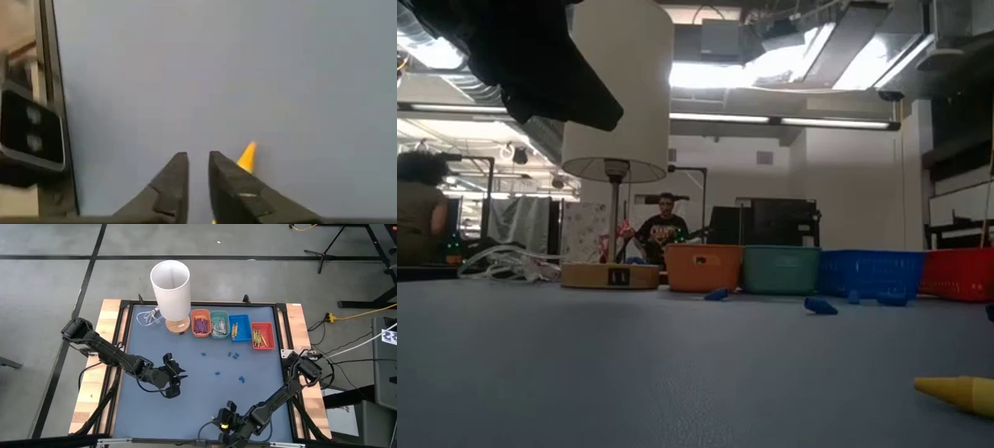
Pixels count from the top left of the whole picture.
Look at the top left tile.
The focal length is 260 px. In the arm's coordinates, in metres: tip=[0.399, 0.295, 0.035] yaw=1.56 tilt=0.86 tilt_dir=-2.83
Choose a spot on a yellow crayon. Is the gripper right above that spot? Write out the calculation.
Yellow crayon: at (246, 155)
Going straight down, the gripper lands at: (214, 179)
Offset right in the picture ≈ 0.018 m
Offset up in the picture ≈ 0.010 m
Picture right, in the arm's axes = (cos(yaw), sin(yaw)) = (cos(1.56), sin(1.56)) = (0.011, 1.000)
Picture up, in the arm's axes = (-sin(yaw), cos(yaw)) = (-1.000, 0.011)
Move = offset right * picture right + offset up * picture up = 0.018 * (0.011, 1.000) + 0.010 * (-1.000, 0.011) = (-0.010, 0.018) m
New position = tip + move = (0.399, 0.295) + (-0.010, 0.018) = (0.389, 0.313) m
Length of the move = sqrt((-0.010)^2 + 0.018^2) = 0.021 m
Lined up (within 0.02 m)? 0.021 >= 0.02, so no
